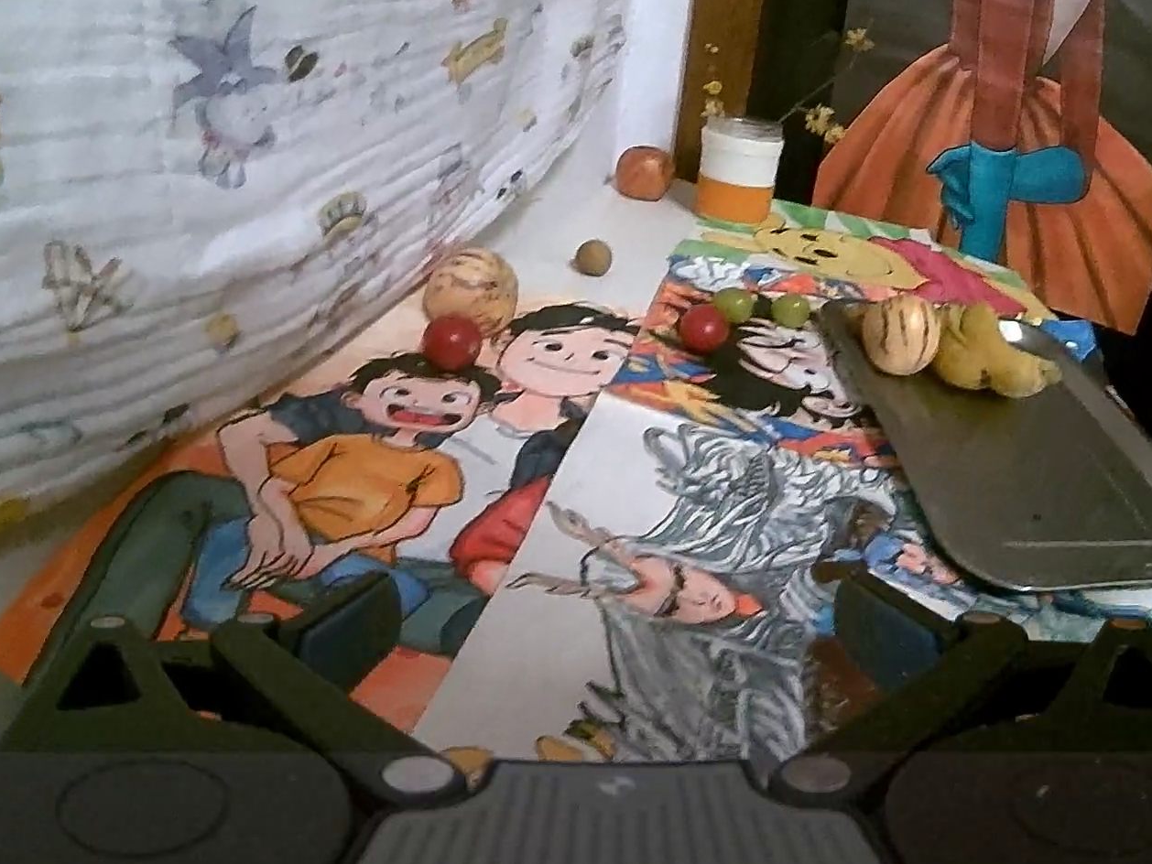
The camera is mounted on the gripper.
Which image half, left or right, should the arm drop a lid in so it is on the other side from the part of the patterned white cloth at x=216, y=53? right
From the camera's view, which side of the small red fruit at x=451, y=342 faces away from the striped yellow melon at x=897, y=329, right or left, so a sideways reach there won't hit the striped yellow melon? left
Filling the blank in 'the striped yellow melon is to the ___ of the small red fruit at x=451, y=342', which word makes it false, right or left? left
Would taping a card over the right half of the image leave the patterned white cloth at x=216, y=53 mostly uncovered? yes
